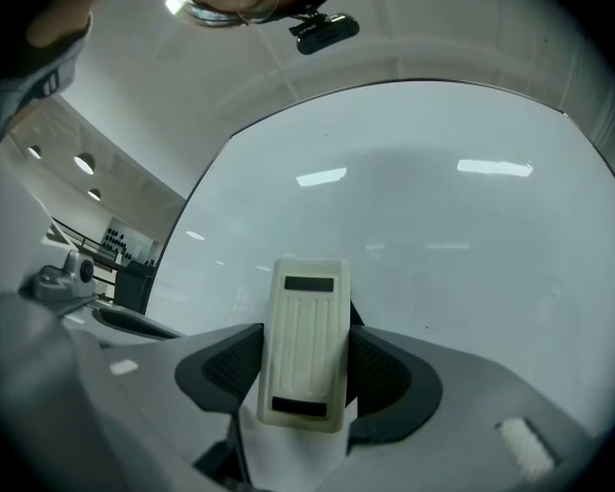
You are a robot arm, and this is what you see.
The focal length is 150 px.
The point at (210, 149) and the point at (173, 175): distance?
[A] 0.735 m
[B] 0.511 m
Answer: A
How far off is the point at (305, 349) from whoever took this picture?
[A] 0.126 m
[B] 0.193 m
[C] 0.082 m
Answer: C
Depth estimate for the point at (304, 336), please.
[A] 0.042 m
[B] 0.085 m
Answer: B
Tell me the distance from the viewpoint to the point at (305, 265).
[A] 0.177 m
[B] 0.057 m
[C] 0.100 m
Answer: C
